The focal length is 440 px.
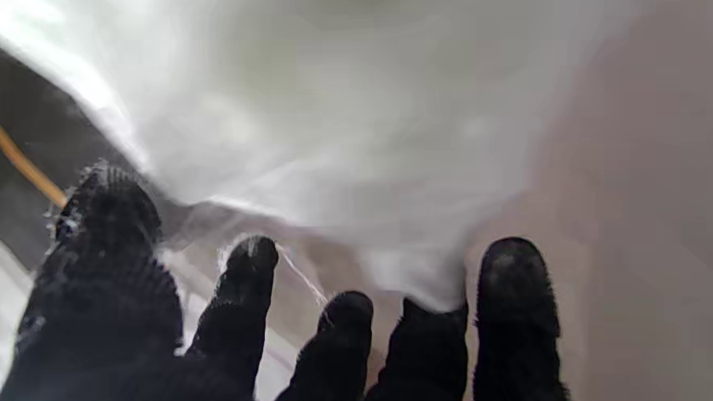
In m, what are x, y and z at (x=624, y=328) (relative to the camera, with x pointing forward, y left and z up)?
(0.443, -0.241, -0.117)

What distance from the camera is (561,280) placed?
45.2 cm

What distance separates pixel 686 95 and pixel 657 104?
2.1cm

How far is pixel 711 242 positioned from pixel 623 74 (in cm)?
16.0

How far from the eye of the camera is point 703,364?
0.429 meters

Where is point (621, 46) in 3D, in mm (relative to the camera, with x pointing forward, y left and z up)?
(422, -230, 136)

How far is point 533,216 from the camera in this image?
45.6 cm

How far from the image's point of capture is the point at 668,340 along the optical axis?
43.5 centimetres

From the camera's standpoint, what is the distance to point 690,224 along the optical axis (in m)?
0.423

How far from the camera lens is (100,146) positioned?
0.623m

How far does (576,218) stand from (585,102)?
10.7cm

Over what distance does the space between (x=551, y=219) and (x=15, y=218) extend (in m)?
0.839

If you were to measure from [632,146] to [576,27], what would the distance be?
0.117 metres

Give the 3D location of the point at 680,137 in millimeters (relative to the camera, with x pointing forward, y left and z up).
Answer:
(419, -273, 55)

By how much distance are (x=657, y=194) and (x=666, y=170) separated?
0.022m

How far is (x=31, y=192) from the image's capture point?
684 mm

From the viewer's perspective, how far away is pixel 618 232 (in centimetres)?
43.7

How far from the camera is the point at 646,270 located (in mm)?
434
